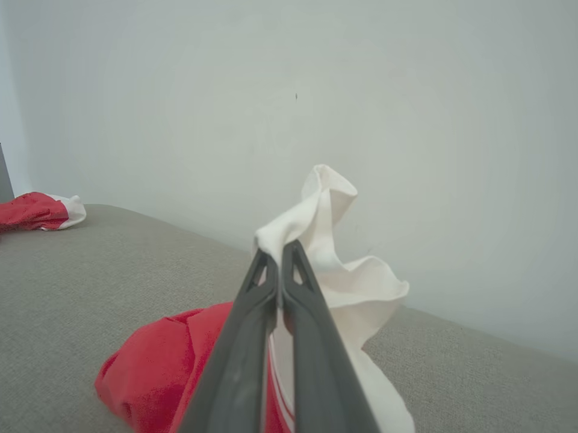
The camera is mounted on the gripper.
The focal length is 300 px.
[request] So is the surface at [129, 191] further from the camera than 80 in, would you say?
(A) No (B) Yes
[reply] (A) No
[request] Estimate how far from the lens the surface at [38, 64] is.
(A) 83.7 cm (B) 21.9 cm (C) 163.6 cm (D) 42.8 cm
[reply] (A) 83.7 cm
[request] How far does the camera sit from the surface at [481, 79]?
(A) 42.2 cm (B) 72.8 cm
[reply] (A) 42.2 cm
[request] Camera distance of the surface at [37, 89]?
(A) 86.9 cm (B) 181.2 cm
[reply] (A) 86.9 cm
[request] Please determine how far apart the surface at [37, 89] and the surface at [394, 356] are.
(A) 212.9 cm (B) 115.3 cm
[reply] (B) 115.3 cm
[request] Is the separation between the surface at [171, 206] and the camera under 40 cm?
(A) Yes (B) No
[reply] (B) No
